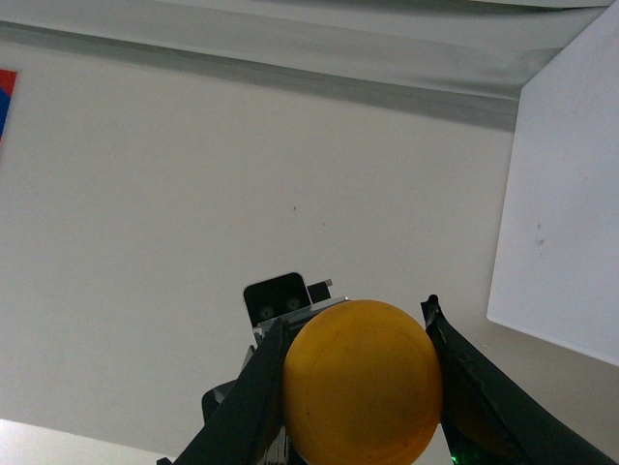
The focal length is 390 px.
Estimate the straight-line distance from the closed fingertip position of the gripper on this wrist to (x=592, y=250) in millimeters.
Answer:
522

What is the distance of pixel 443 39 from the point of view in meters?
0.62

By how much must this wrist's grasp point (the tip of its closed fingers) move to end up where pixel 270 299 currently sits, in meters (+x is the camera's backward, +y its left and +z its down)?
(-0.164, 0.035, 0.020)

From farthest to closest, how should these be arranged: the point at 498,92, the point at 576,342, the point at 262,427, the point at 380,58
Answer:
the point at 498,92 > the point at 380,58 > the point at 576,342 > the point at 262,427

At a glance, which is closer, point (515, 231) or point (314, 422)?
point (314, 422)

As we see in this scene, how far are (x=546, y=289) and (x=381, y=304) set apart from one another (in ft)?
1.96

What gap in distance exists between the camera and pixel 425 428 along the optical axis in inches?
3.19

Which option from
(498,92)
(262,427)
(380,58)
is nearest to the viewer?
(262,427)

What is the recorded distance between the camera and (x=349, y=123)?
0.79m

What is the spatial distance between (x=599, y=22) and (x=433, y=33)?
0.23 metres

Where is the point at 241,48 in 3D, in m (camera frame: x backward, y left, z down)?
(-0.715, 0.129, -0.351)

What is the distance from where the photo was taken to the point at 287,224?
2.582 feet

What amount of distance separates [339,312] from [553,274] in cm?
59.1

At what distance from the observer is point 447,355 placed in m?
0.08

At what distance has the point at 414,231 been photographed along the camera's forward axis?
0.78 meters

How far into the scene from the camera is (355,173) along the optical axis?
78.6 cm

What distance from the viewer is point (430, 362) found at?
8.5cm

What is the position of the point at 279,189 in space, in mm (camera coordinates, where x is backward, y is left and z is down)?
(-789, 64, -98)

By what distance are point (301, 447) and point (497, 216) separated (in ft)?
2.60

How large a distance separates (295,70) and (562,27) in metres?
0.46

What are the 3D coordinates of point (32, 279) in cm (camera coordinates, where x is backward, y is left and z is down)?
(-79.5, 57.9, 8.8)

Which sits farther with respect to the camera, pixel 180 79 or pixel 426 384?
pixel 180 79

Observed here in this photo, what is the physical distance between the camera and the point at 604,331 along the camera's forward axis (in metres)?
0.44

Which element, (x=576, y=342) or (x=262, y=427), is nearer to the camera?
(x=262, y=427)

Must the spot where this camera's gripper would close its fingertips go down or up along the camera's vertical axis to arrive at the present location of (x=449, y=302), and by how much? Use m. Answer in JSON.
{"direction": "down", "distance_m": 0.108}

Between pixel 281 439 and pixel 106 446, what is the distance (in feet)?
2.95

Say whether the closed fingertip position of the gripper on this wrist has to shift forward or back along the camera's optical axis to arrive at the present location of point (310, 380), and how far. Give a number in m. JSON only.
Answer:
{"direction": "back", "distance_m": 0.021}
